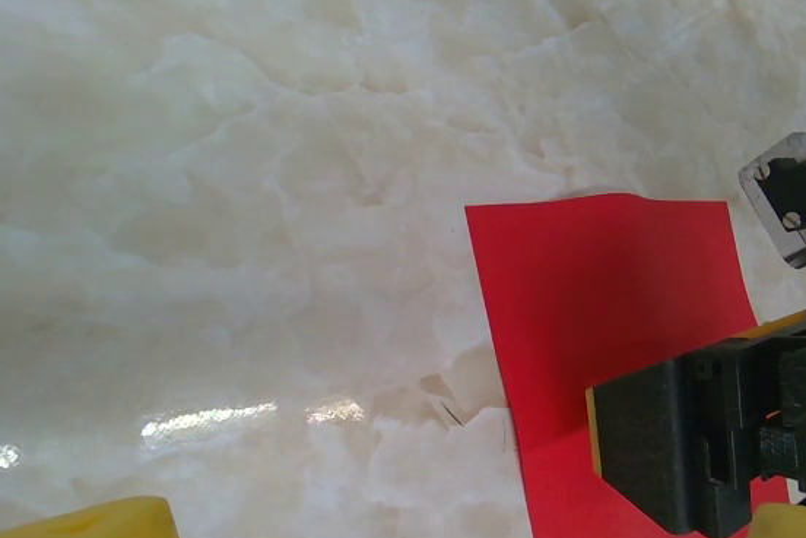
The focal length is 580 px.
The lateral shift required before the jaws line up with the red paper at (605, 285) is 65 millimetres right.
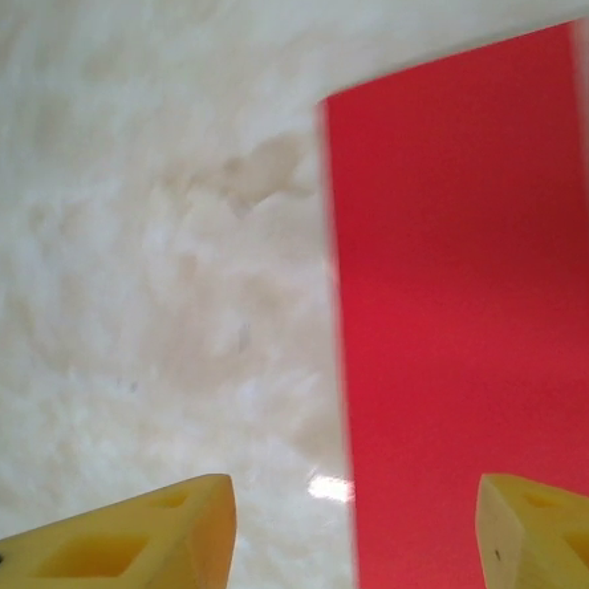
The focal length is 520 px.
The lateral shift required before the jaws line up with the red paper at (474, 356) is 43 millimetres right.
